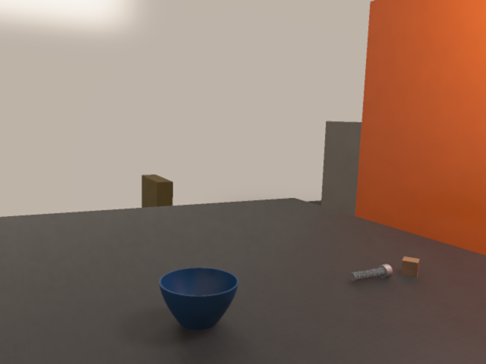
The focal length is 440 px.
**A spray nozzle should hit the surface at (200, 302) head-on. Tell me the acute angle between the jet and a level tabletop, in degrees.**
13 degrees

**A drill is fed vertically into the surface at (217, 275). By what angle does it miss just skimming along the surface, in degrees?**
13 degrees

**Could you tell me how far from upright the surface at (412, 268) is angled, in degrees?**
0 degrees

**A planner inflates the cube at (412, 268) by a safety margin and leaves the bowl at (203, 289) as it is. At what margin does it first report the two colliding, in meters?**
0.28 metres

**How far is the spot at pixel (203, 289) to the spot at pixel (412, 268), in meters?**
0.31 metres

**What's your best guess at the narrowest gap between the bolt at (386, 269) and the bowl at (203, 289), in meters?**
0.19 metres

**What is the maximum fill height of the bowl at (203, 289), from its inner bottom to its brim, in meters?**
0.04 metres

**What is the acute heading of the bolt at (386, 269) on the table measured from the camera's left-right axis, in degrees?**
27 degrees

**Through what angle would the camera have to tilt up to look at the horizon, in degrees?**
8 degrees

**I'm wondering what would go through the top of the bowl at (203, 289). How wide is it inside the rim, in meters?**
0.08 metres

